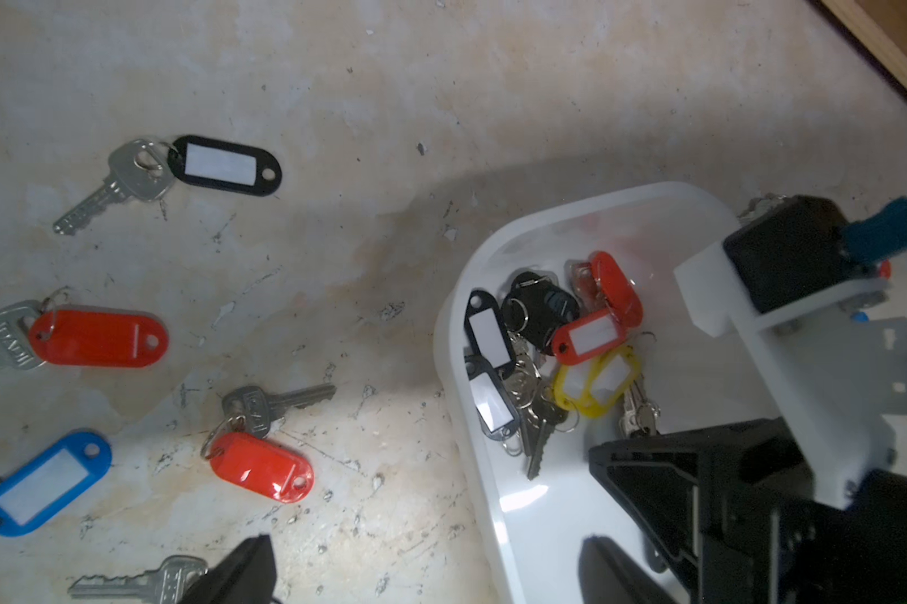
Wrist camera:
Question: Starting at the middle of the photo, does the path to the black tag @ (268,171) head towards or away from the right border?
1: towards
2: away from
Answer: 2

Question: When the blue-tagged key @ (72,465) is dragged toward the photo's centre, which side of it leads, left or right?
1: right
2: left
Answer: 1

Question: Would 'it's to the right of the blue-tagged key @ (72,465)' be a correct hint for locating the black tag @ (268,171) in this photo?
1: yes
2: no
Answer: 1

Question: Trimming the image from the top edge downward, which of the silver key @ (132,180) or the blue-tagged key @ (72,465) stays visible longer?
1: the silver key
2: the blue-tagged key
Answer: 2

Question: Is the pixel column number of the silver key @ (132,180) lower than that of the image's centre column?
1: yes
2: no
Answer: 1

